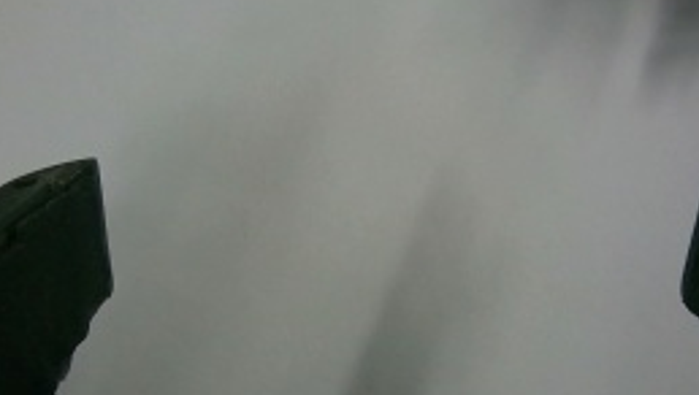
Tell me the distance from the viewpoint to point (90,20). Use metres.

0.234 metres

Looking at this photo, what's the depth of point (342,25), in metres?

0.237 metres

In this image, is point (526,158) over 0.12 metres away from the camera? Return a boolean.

True

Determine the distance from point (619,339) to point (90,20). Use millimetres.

230 millimetres

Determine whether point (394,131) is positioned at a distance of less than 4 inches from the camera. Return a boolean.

False

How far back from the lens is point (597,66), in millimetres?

235 millimetres

